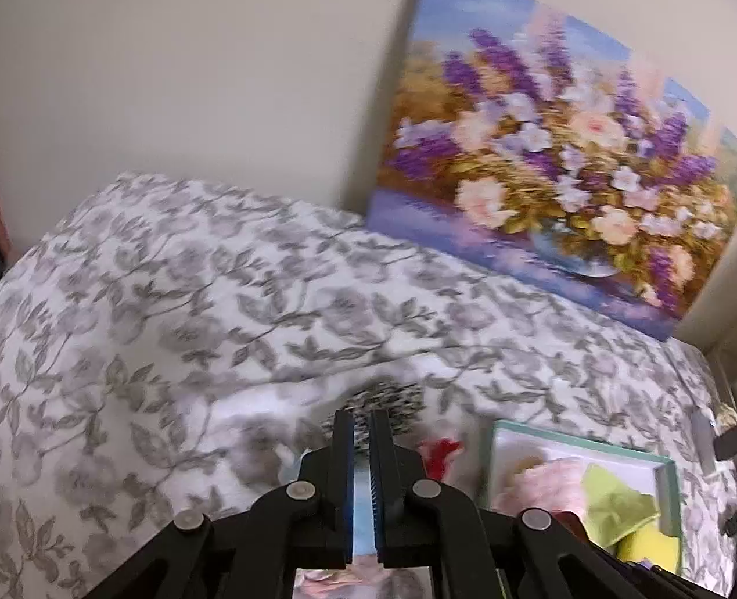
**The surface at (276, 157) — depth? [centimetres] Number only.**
54.1

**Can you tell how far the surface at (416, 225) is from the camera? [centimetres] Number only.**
50.6

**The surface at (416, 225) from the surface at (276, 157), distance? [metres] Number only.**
0.254

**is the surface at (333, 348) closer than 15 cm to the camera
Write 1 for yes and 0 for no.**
0

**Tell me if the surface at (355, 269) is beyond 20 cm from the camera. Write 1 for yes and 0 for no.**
1

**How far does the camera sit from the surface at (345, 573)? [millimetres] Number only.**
203

